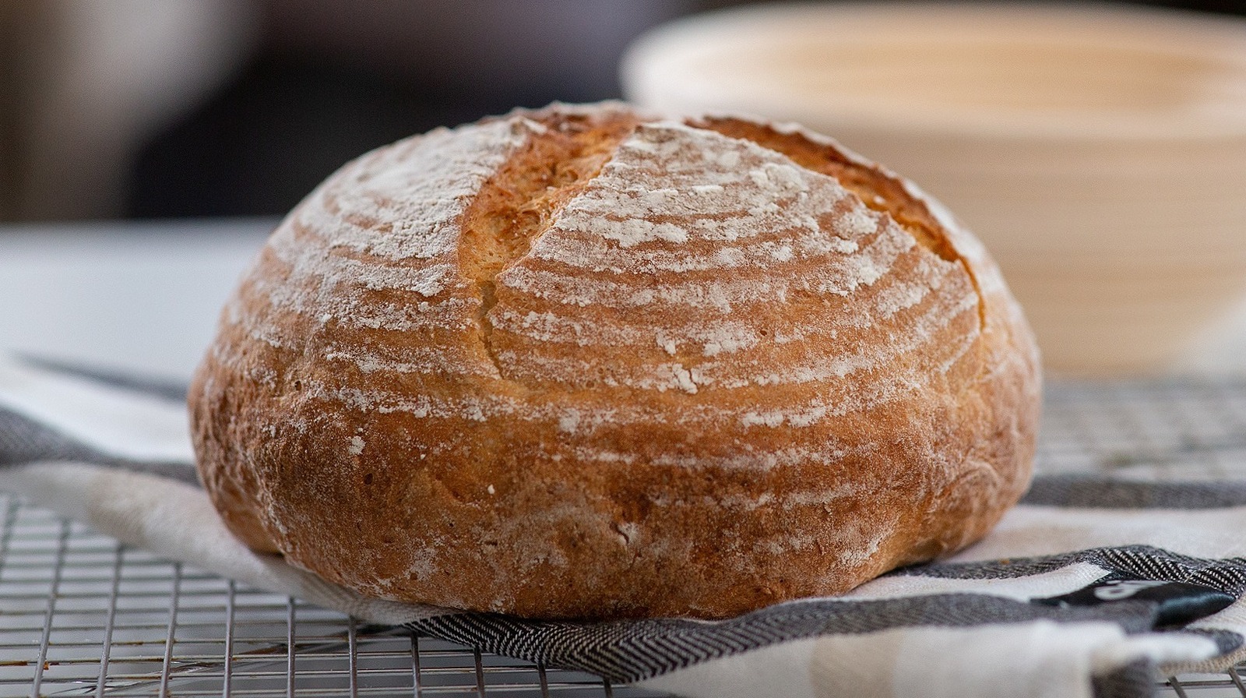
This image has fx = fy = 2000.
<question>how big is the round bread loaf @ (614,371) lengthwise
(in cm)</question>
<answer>approximately 21.5 cm</answer>
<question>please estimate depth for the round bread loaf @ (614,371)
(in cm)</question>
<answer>approximately 49.8 cm</answer>
